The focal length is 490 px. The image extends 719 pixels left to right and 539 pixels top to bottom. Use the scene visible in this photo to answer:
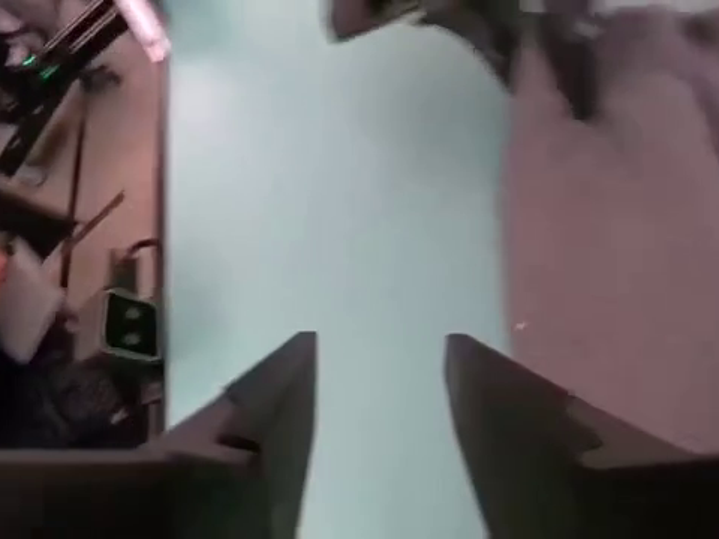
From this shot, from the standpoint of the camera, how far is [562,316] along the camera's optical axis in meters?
0.221

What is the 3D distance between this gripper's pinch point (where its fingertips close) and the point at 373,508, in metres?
0.149

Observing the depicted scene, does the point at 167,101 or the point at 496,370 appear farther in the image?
the point at 167,101

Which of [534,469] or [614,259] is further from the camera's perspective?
[614,259]

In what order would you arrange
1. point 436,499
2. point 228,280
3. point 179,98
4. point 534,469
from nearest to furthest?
1. point 534,469
2. point 436,499
3. point 228,280
4. point 179,98

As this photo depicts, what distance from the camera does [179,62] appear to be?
0.501 m

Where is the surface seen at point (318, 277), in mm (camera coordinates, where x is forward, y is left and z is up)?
(299, 26, -5)

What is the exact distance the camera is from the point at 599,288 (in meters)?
0.218

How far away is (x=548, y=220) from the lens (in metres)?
0.241

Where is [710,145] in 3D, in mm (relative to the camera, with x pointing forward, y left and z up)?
(219, -152, 54)

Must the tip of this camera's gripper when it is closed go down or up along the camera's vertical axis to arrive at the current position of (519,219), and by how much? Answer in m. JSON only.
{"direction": "up", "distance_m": 0.044}

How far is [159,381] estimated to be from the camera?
332 mm

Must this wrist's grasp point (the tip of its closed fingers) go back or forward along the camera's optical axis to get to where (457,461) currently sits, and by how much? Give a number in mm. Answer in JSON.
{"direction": "forward", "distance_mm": 108}

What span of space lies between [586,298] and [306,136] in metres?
0.225

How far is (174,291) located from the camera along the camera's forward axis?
36.2 cm

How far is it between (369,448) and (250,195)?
20.8 centimetres

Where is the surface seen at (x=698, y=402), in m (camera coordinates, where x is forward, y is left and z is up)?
(0.180, -0.122, -0.048)

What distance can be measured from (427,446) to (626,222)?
136 millimetres

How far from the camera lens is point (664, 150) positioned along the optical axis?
0.227 meters

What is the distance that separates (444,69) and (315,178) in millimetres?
109

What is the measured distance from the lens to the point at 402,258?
27.5cm

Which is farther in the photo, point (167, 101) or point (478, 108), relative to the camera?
point (167, 101)

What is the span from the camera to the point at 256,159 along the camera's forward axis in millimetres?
375

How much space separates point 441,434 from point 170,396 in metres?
0.192

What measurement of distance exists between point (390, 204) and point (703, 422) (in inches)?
7.18

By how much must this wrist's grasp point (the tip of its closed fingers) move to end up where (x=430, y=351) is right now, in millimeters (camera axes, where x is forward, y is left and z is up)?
(135, -31, -22)

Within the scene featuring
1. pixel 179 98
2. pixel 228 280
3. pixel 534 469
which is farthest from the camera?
pixel 179 98
